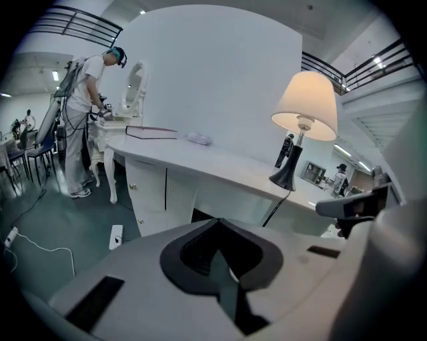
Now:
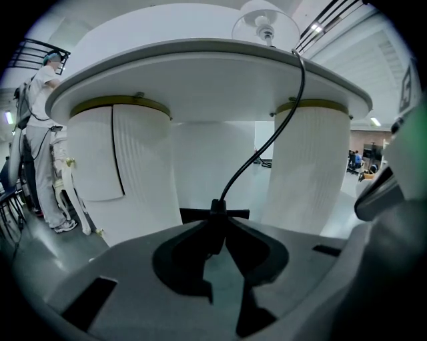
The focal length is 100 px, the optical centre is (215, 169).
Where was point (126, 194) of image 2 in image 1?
[166, 210]
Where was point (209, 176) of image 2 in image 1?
[221, 194]
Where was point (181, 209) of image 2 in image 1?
[193, 208]
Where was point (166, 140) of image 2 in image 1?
[196, 179]
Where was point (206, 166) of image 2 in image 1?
[221, 187]
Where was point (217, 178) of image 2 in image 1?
[226, 198]
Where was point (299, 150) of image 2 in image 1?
[276, 223]
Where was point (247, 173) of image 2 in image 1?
[251, 203]
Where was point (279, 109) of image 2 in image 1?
hidden
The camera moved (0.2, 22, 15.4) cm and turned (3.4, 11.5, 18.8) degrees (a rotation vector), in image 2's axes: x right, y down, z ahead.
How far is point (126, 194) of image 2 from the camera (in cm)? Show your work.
Match in image 1: (166, 210)
Lens distortion: too large to triangulate
Depth by eye ≈ 20.4 cm
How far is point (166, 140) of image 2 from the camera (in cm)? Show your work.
Match in image 1: (196, 179)
Lens distortion: small
Without the rotation = (196, 179) rotated by (-3.4, -11.5, -18.8) degrees = (180, 195)
Shift in y = 195 − 140 = 55 px
Pixels from centre = 195 − 169 = 26 px
Depth = (focal length × move down − pixels from centre × move ahead) / shift = (100 × 22 − 26 × 15.4) / 55 = (2200 − 400.4) / 55 = 1799.6 / 55 = 32.7 cm
